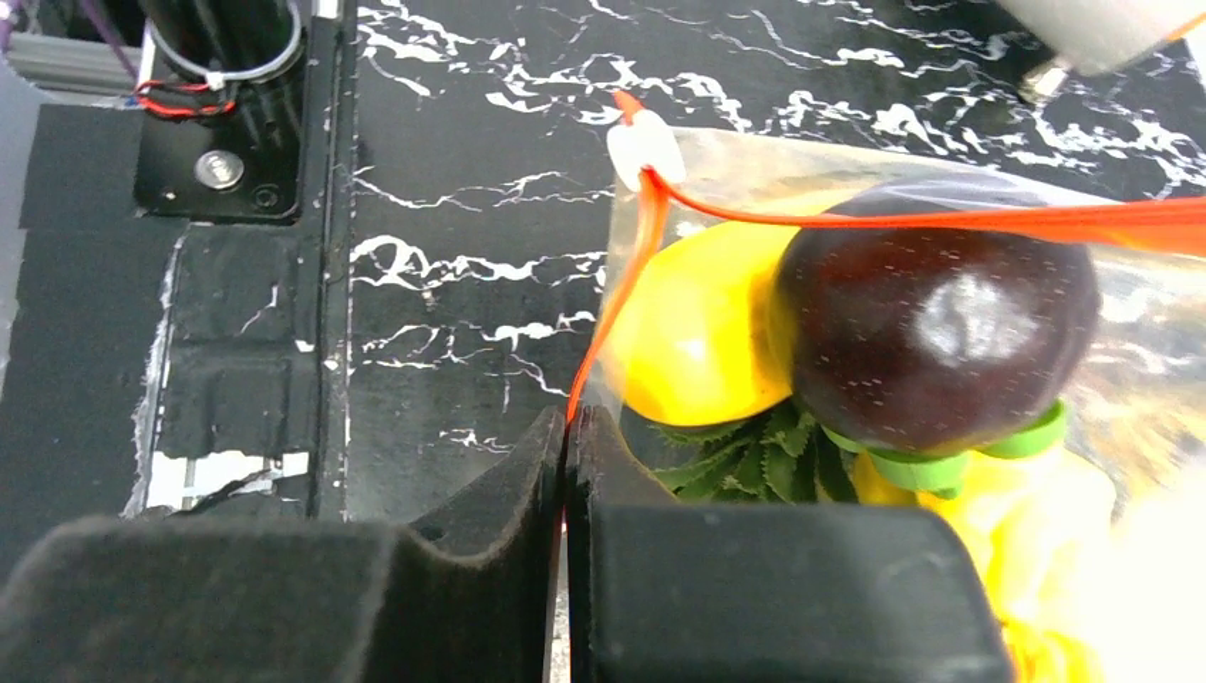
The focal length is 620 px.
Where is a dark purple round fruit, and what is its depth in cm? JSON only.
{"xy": [936, 320], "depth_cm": 10.9}
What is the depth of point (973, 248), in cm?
10.8
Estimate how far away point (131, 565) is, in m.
0.032
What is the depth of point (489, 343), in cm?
30.6
